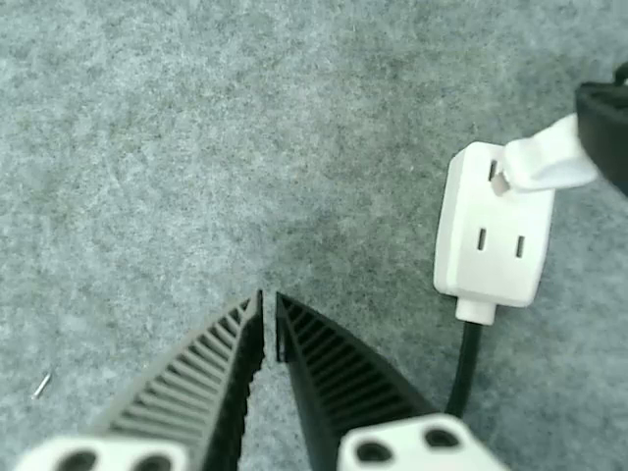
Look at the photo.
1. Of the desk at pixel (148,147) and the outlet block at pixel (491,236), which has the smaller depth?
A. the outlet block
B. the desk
A. the outlet block
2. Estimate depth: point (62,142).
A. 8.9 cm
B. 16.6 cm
B. 16.6 cm
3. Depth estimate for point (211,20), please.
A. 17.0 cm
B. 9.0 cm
A. 17.0 cm
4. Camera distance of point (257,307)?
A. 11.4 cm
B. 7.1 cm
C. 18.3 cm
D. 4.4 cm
A. 11.4 cm
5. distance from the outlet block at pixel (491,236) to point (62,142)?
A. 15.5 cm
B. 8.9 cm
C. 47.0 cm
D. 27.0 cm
A. 15.5 cm
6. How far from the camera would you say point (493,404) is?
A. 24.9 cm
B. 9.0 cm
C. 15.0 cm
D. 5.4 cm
C. 15.0 cm
